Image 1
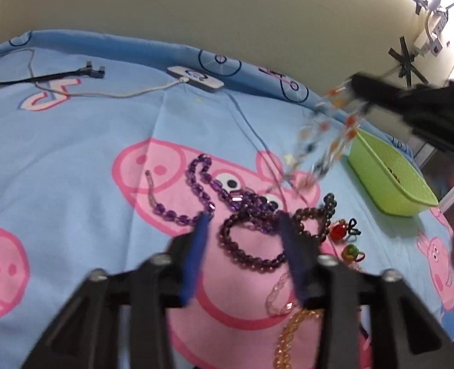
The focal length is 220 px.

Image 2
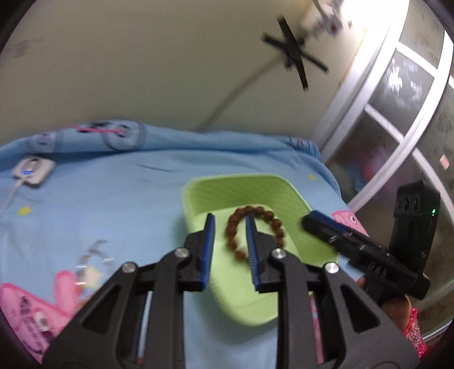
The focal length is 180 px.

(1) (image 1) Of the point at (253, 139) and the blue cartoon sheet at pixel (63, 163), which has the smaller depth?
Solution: the blue cartoon sheet at pixel (63, 163)
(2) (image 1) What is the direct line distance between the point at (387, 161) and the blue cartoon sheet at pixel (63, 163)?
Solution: 52.6 cm
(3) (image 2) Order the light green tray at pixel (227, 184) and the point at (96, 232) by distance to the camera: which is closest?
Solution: the point at (96, 232)
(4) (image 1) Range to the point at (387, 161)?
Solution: 36.8 cm
